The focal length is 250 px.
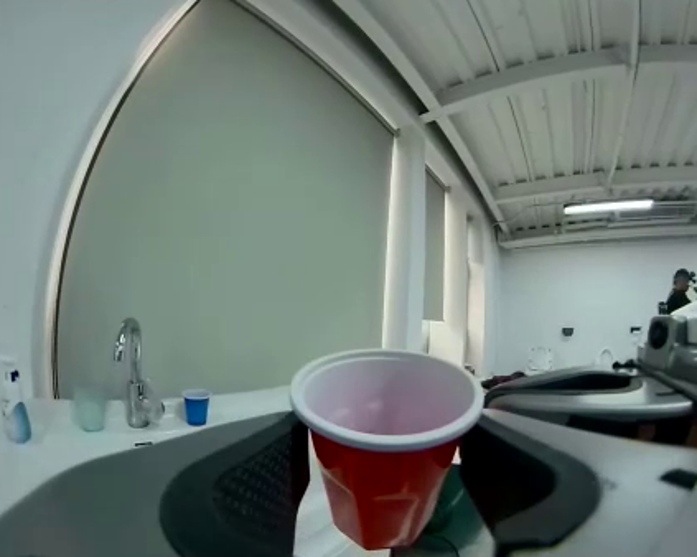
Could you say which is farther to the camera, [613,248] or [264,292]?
[613,248]

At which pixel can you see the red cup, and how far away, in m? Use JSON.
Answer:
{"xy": [384, 462], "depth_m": 0.058}

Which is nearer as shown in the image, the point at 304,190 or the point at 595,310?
the point at 304,190

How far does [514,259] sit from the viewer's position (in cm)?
360.2

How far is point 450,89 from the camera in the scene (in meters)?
1.579

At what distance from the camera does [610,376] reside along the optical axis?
93 millimetres

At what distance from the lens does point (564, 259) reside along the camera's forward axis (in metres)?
3.111

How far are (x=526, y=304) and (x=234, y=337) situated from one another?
4.131 metres

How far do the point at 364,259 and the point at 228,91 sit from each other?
1089 millimetres

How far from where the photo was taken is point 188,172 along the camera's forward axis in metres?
0.788

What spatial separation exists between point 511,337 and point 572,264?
1.572m

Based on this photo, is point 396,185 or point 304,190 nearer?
point 304,190

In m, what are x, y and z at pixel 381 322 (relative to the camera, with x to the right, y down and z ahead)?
(0.210, 0.283, 1.574)

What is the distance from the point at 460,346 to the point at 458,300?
469mm

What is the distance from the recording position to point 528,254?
11.441ft

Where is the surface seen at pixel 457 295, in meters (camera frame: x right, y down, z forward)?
(1.096, 0.172, 2.350)

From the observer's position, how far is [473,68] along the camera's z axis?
137.7 centimetres

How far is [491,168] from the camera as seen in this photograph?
2.528m
